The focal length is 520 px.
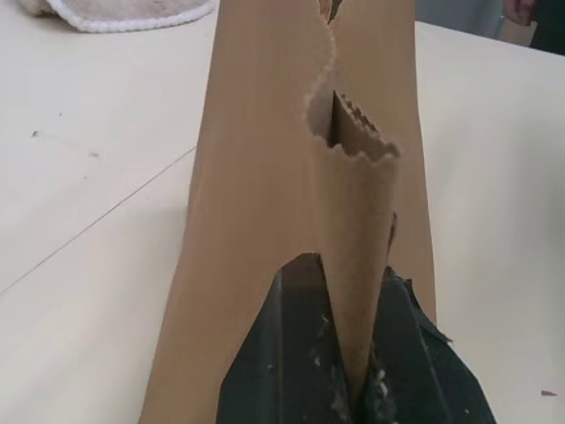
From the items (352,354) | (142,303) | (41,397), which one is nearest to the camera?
(352,354)

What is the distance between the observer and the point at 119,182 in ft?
0.97

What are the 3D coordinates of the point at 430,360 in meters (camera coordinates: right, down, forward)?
(0.018, 0.018, 0.063)

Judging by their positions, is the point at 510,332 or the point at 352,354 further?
the point at 510,332

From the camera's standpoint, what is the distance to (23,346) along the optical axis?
0.20 meters

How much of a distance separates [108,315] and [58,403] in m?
0.04

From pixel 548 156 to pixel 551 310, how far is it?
0.17 m

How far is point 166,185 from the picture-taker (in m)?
0.30

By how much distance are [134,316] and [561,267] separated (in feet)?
0.73

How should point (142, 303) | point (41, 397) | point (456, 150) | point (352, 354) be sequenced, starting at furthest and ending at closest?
point (456, 150) → point (142, 303) → point (41, 397) → point (352, 354)

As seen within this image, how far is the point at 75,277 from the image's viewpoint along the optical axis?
0.23 m

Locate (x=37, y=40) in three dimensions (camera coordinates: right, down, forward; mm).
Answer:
(-209, -147, 448)

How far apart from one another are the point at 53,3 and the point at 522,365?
0.45m

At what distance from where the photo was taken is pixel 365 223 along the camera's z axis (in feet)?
0.20

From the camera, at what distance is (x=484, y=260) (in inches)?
10.92

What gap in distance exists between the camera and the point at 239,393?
0.198 feet

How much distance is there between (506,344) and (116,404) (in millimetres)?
170

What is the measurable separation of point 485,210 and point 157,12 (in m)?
0.37

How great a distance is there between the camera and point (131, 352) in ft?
0.68

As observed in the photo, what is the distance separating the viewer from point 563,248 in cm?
29.3

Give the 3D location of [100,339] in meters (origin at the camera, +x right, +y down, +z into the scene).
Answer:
(-0.074, 0.052, 0.210)

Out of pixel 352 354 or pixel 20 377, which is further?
pixel 20 377

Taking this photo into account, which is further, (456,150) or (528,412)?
(456,150)
